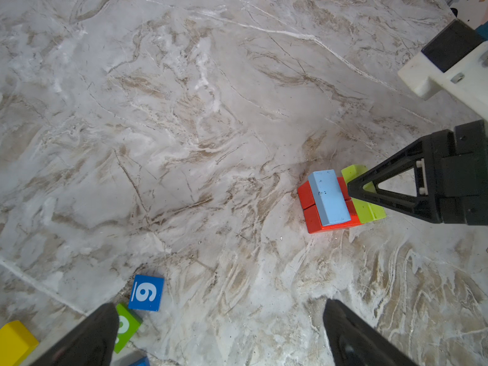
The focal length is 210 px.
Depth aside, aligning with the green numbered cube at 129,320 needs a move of nine centimetres to the left and eleven centimetres down.
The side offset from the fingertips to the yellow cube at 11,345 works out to nineteen centimetres to the left.
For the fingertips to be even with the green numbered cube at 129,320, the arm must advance seven centimetres.
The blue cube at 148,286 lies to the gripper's left.
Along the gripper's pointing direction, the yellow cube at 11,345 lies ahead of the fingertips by five centimetres.
